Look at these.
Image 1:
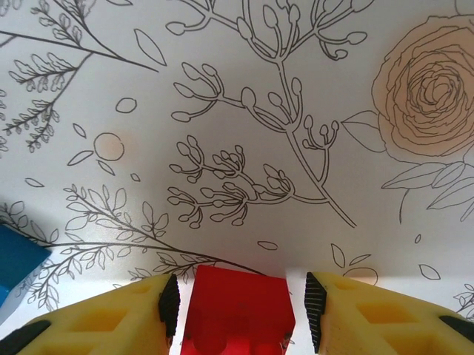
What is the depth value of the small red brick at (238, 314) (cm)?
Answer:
8.5 cm
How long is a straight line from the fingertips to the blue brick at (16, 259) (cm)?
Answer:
7.1 cm
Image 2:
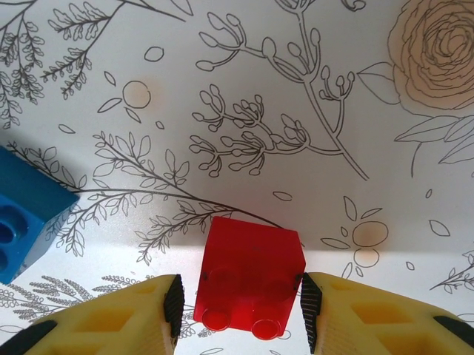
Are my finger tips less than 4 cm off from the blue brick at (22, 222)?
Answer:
no
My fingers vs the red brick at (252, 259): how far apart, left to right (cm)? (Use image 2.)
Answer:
0.3 cm right
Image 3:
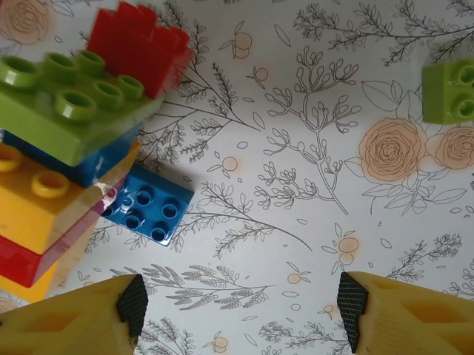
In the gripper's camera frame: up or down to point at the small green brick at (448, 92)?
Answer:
up
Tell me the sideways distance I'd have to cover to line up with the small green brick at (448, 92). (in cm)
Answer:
10.6 cm right
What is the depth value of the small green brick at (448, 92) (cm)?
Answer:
14.6 cm
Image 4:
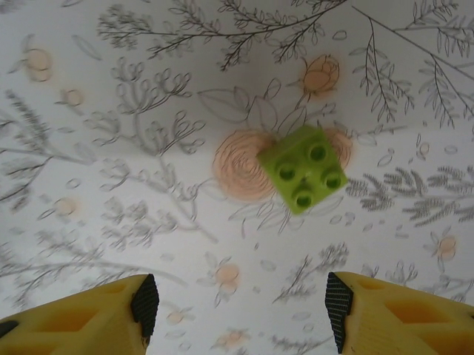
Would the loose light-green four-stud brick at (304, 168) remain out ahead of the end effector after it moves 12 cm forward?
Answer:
no
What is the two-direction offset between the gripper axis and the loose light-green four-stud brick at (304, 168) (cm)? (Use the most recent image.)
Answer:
2.9 cm right, 2.0 cm up
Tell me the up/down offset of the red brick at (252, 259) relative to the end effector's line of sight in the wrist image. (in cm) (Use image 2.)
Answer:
1.1 cm up
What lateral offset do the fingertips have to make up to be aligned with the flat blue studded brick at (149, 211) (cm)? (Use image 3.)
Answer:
5.2 cm left
